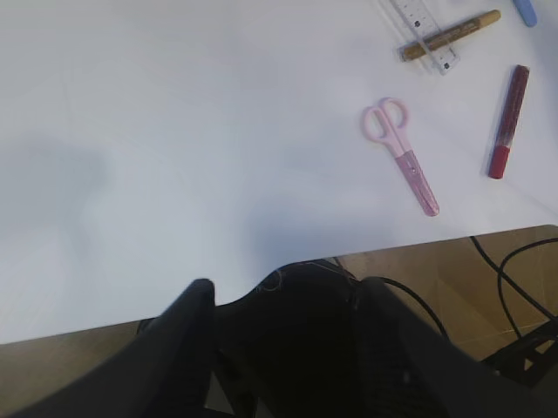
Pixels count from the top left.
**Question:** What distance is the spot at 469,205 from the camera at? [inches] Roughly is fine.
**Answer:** 17

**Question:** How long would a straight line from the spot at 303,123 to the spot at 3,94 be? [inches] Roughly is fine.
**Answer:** 9

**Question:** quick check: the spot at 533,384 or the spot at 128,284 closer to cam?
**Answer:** spot at 128,284

